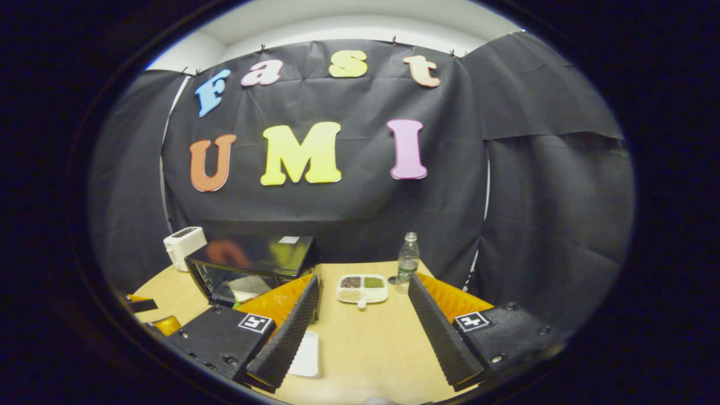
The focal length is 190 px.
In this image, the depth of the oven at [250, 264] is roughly 336mm.
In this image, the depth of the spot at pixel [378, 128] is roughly 706mm.
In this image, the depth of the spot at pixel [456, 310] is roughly 78mm.
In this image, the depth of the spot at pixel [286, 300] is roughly 99mm.
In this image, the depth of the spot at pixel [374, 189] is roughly 722mm.
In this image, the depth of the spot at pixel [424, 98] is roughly 684mm.
